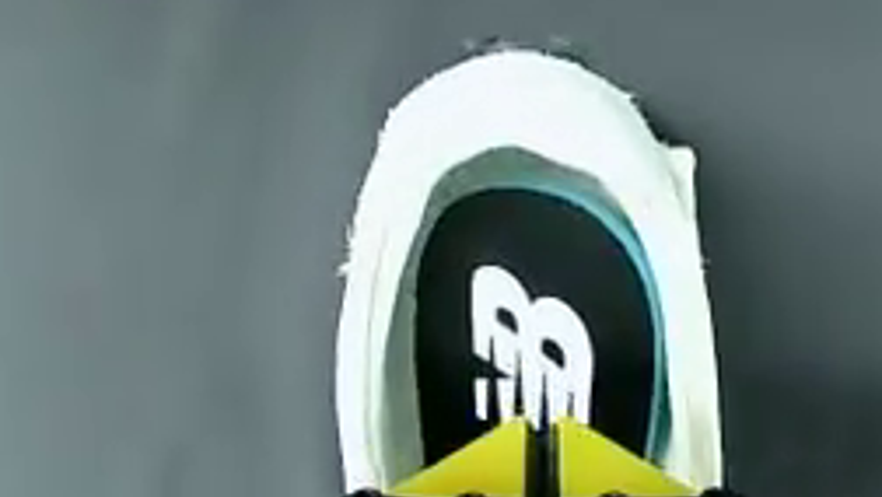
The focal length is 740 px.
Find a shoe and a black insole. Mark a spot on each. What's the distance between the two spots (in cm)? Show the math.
Shoe: at (519, 253), depth ≈ 15.2 cm
Black insole: at (537, 323), depth ≈ 15.3 cm
Difference in the image plane ≈ 1.6 cm
Depth difference = 15.3 - 15.2 = 0.1 cm
Distance = sqrt(difference in the image plane^2 + depth difference^2) = sqrt(1.6^2 + 0.1^2) = 1.6 cm
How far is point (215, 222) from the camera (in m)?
0.228
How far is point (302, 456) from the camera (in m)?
0.221
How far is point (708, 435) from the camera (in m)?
0.140
